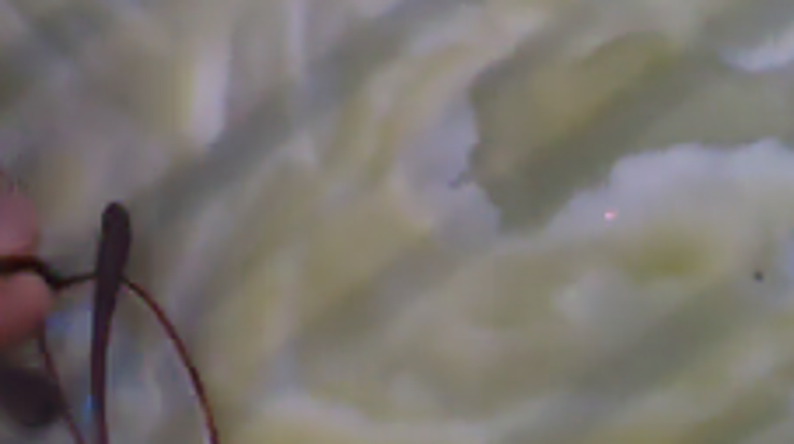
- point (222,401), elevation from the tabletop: 0.0cm
